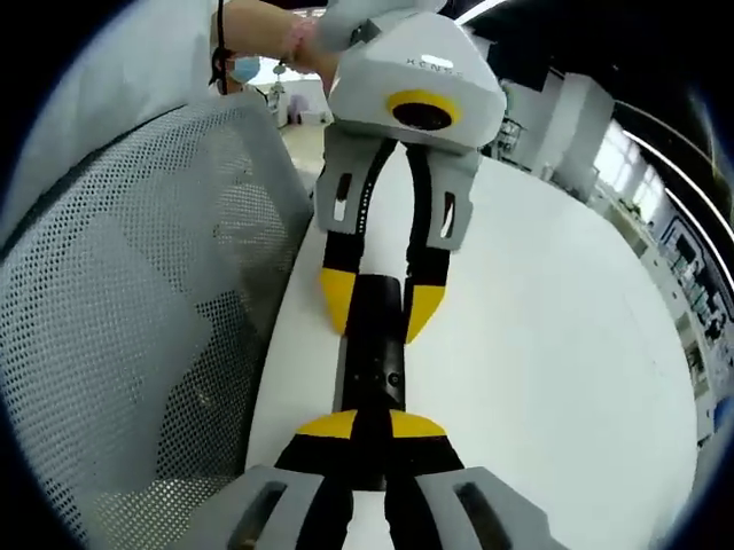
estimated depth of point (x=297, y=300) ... 199 mm
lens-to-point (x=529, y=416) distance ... 152 mm
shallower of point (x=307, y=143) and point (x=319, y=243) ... Point (x=319, y=243)
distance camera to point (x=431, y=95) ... 66 mm
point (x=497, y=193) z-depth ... 416 mm
